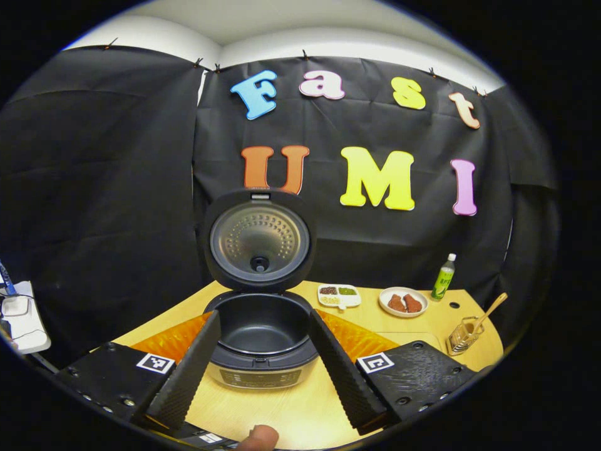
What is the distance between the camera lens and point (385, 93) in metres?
0.710

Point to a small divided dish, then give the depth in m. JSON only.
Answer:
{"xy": [339, 296], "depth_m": 0.659}

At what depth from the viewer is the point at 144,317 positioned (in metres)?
0.674

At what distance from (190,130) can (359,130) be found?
33.02 inches

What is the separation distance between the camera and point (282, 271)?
39.1 cm

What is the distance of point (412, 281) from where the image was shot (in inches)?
31.09

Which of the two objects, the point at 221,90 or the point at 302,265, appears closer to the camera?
the point at 302,265

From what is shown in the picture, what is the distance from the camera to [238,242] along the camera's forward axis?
372mm

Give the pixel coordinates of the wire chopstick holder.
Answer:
[465,334]

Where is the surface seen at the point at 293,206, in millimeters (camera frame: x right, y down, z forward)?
(-12, -37, 341)

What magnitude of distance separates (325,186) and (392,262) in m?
0.482

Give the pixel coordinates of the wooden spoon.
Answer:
(492, 308)

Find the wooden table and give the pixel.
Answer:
(272, 409)

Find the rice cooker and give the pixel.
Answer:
[262, 341]

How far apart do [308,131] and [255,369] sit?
924mm

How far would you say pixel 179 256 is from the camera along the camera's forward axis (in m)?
0.862

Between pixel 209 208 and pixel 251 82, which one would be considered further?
pixel 251 82

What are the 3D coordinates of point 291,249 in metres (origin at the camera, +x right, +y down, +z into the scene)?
(-0.017, 0.053, 0.382)

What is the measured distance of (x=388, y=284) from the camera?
814 millimetres

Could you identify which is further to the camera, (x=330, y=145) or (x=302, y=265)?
(x=330, y=145)

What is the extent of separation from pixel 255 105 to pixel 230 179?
45.0cm

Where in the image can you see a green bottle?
[442,277]

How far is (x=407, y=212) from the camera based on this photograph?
0.779 metres
